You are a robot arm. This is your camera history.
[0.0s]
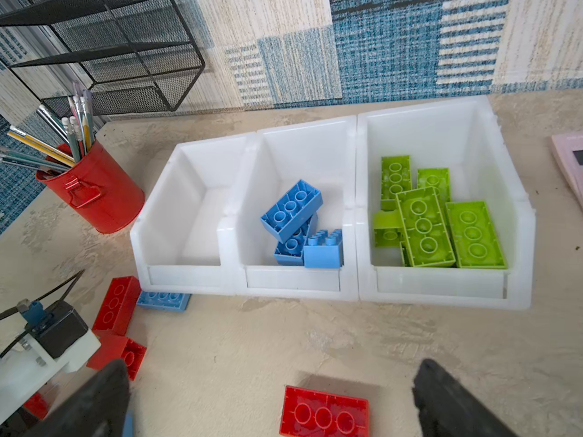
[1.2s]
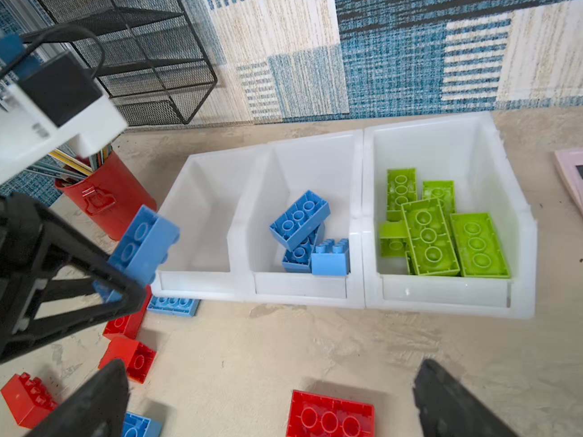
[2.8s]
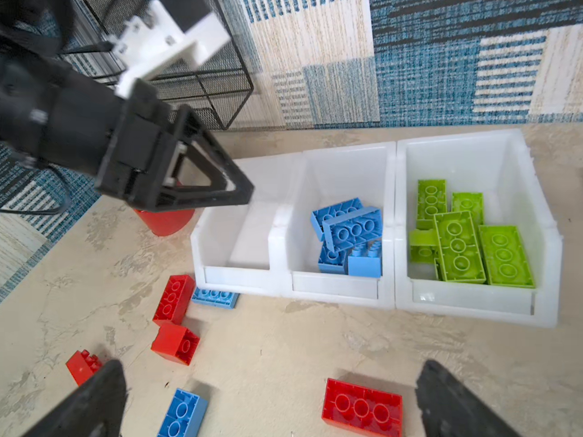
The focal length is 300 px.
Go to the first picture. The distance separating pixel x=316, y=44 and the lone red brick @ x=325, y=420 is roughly 46 cm.
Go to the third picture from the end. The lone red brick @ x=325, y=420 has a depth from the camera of 23 cm.
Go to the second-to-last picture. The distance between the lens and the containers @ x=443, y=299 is 25 cm.
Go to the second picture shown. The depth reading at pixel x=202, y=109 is 64 cm.
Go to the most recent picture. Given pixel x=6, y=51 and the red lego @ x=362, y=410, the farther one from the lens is the red lego @ x=362, y=410.
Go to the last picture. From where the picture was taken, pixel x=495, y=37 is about 41 cm away.
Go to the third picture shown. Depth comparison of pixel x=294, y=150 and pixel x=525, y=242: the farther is pixel x=294, y=150.
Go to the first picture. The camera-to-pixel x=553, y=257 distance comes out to 28 cm.
